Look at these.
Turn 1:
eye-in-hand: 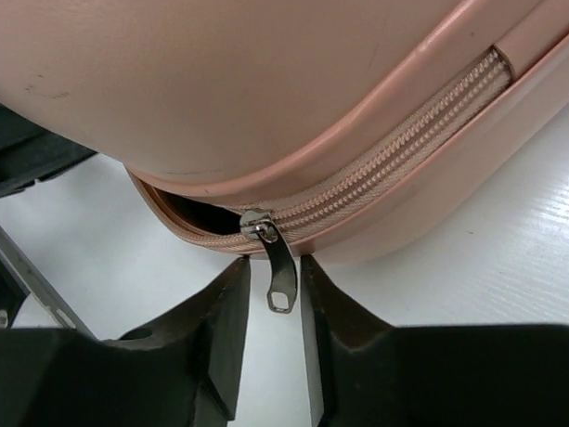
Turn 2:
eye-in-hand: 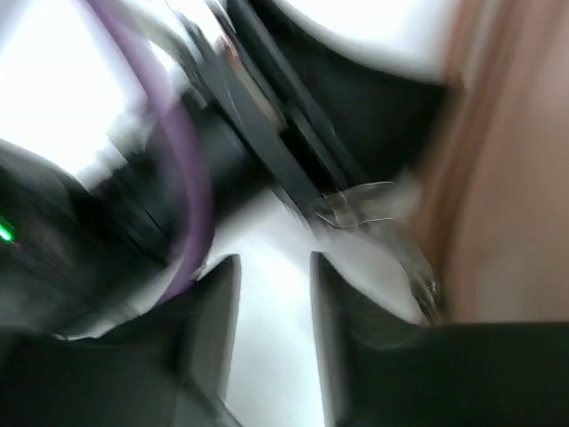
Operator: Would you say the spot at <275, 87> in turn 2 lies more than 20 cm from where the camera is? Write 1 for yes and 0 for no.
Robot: 0
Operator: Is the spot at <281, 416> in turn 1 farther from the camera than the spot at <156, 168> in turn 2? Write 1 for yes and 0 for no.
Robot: 1
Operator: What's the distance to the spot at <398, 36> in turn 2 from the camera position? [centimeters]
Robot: 26.2 cm
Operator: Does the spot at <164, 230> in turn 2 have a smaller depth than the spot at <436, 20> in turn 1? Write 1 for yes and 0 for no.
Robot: 0
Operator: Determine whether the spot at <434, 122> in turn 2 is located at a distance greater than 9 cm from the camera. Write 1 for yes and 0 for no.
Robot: 1
